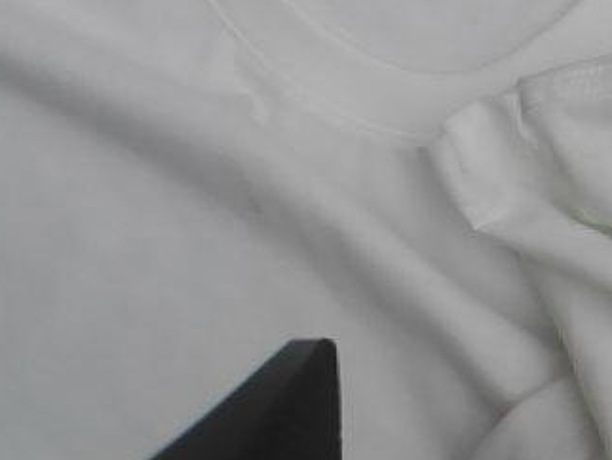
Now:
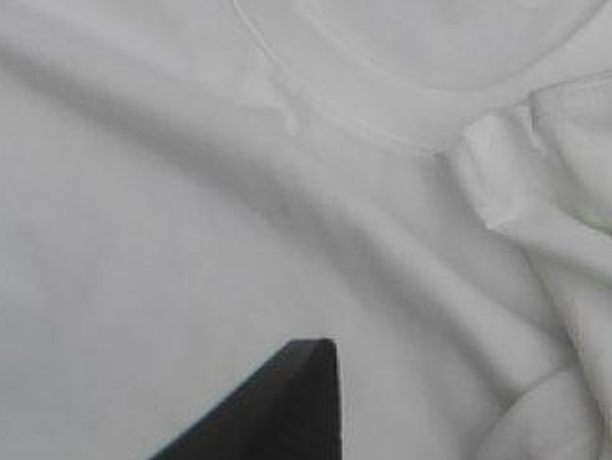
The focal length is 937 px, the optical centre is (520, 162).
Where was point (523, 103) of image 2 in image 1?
[512, 91]
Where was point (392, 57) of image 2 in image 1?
[369, 40]
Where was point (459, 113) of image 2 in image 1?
[442, 100]
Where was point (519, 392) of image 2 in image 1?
[510, 404]
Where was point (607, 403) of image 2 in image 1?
[603, 422]
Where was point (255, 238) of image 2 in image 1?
[224, 236]
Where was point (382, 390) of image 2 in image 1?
[364, 399]
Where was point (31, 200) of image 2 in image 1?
out of view
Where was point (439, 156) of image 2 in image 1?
[422, 149]
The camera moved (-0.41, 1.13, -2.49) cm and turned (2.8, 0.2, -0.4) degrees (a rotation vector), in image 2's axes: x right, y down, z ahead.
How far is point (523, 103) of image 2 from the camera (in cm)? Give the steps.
Same point in image 1: (512, 91)
Lens distortion: small
Without the rotation = (512, 91) rotated by (-2.8, -0.2, 0.4) degrees = (509, 137)
Shift in y = 137 - 103 = 34 px
Pixels from centre = 137 - 162 = -25 px
Depth = (focal length * move down - pixels from centre * move ahead) / shift = (937 * 1.13 - (-25) * (-2.49)) / 34 = (1058.81 - 62.25) / 34 = 996.56 / 34 = 29.3 cm
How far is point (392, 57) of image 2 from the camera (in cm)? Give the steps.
Same point in image 1: (369, 40)
Lens distortion: small
Without the rotation = (369, 40) rotated by (-2.8, -0.2, 0.4) degrees = (367, 85)
Shift in y = 85 - 57 = 28 px
Pixels from centre = 85 - 162 = -77 px
Depth = (focal length * move down - pixels from centre * move ahead) / shift = (937 * 1.13 - (-77) * (-2.49)) / 28 = (1058.81 - 191.73) / 28 = 867.08 / 28 = 31.0 cm
